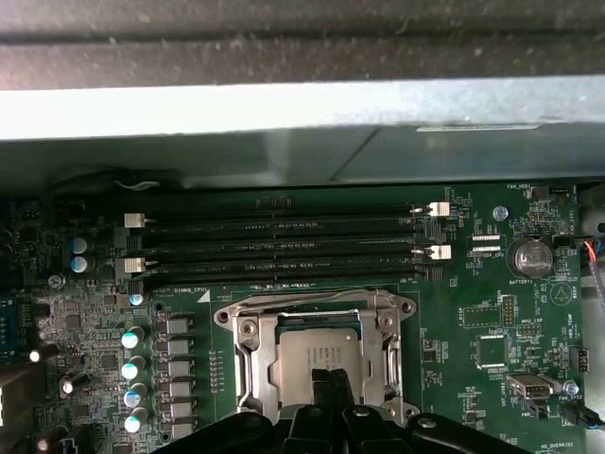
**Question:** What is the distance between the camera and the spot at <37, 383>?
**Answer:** 17.9 centimeters

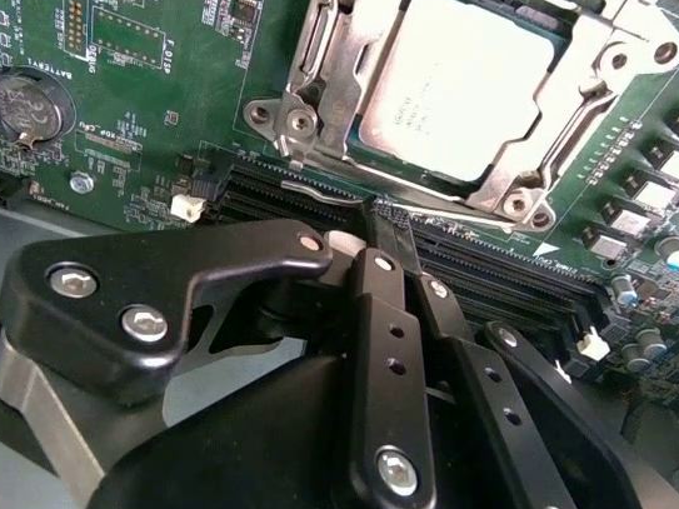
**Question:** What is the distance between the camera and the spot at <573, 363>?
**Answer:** 17.3 centimeters

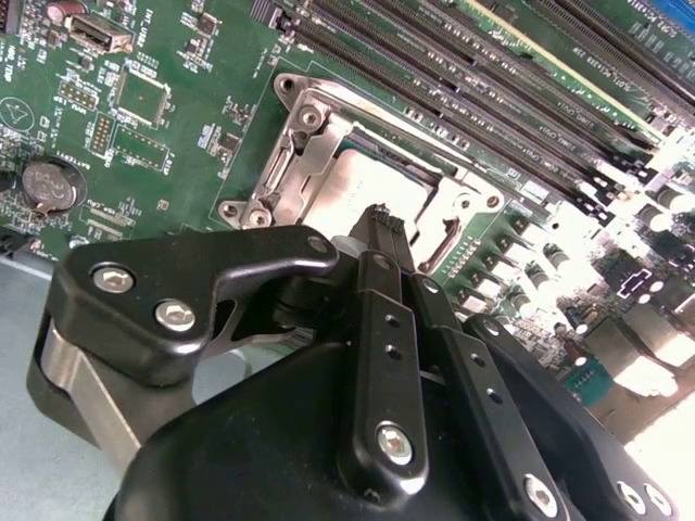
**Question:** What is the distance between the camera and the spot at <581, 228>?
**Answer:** 18.7 centimeters

